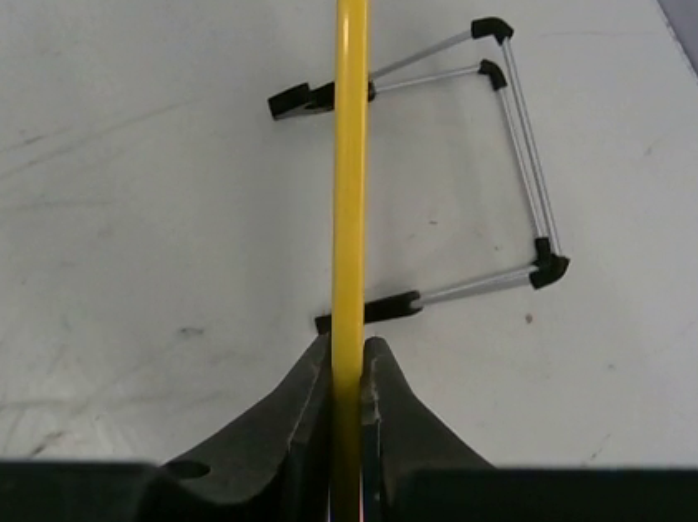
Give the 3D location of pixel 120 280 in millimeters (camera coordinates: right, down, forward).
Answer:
(-147, 13, 423)

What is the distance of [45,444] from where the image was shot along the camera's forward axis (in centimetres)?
40.8

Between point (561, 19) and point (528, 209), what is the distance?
0.491ft

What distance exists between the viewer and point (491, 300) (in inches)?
18.11

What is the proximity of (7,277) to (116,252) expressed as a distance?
0.220 feet

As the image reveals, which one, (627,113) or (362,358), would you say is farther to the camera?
(627,113)

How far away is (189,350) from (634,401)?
322mm

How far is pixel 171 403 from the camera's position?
0.421 metres

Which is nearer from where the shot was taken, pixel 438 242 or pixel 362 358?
pixel 362 358

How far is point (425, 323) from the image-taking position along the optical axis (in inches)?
17.76

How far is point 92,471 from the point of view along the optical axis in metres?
0.034

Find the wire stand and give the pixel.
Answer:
(524,145)

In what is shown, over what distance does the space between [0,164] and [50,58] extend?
7.6 cm

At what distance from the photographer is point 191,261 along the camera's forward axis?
1.414 feet

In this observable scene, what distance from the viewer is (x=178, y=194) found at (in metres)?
0.433

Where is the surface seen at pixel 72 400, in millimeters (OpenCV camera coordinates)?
(-174, 88, 413)

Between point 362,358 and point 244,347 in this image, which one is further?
point 244,347

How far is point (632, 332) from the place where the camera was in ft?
1.559
